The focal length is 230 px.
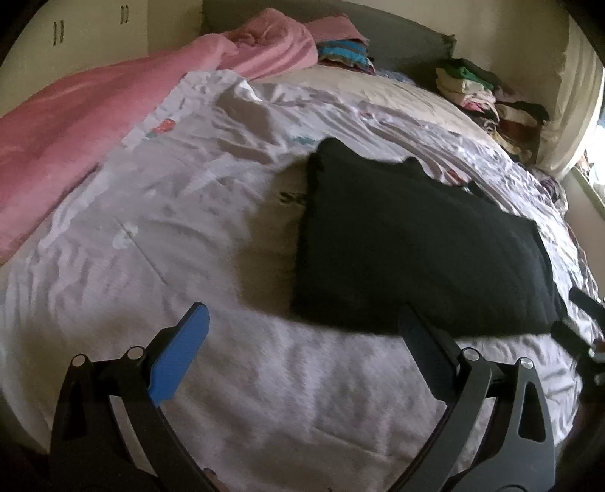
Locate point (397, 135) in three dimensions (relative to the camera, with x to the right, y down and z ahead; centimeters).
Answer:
(20.7, -22.8, 43.6)

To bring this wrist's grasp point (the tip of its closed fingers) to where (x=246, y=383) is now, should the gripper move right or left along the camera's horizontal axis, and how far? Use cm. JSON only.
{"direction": "left", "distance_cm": 3.5}

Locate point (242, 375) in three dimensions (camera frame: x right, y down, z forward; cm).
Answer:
(-3.8, 8.5, 12.8)

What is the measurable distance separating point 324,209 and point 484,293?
18.1 cm

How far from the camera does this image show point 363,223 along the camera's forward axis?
195 millimetres

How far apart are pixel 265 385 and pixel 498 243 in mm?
307

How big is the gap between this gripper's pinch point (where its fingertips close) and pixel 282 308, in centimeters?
4.2

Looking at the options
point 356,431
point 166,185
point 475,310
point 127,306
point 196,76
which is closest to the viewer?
point 356,431

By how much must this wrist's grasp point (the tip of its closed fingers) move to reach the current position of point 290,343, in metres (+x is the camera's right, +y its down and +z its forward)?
(-0.008, 0.035, 0.020)

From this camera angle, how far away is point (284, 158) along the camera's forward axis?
0.295 metres

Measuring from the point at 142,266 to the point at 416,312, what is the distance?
0.212 meters

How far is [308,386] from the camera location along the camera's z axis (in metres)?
0.131

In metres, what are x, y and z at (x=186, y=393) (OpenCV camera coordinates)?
(-0.073, 0.096, 0.111)

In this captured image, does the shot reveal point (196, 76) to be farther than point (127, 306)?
Yes

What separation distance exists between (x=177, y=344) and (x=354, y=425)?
119 mm

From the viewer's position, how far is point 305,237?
17.2cm

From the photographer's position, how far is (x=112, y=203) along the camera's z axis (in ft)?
0.721

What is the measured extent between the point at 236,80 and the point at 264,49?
1.387 ft

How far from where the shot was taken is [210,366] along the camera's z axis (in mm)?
128

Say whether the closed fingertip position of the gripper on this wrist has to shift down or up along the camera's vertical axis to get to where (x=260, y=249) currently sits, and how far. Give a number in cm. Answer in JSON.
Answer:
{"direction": "up", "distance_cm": 2.8}

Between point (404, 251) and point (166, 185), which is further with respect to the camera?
point (166, 185)

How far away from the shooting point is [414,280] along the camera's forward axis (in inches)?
6.71

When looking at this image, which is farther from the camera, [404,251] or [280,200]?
[280,200]

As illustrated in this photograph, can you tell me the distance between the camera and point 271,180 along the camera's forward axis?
25.4 centimetres

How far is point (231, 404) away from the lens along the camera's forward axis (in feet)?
0.372

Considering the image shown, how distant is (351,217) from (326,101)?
0.403 metres

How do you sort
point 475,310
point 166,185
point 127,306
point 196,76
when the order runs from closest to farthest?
point 127,306, point 475,310, point 166,185, point 196,76
